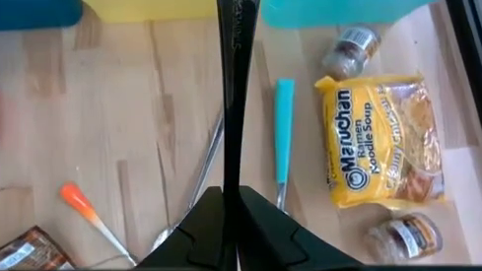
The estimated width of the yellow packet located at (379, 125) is 4 inches.
